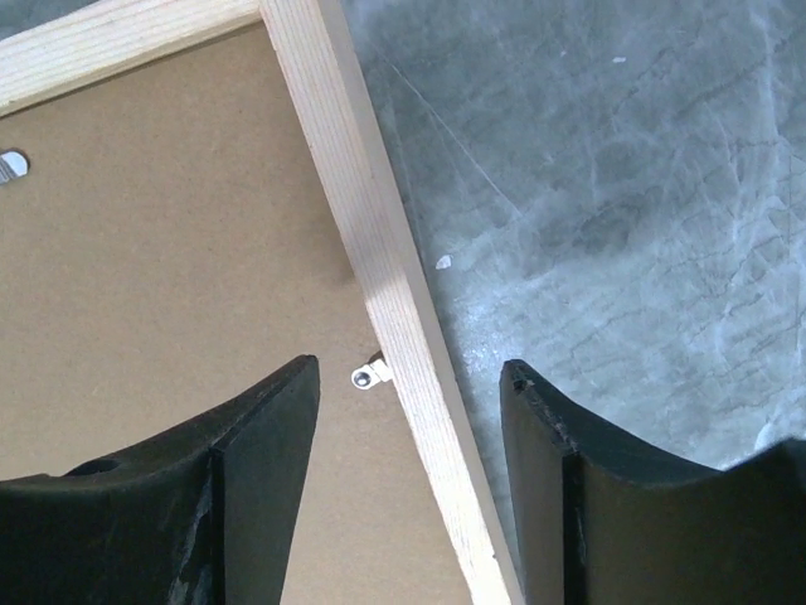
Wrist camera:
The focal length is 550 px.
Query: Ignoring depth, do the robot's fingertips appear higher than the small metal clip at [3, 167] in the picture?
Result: no
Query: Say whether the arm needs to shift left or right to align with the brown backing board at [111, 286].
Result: left
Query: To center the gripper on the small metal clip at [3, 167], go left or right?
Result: left
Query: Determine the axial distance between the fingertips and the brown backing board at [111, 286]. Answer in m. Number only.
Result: 0.039
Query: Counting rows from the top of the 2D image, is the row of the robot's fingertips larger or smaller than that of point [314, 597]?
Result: smaller
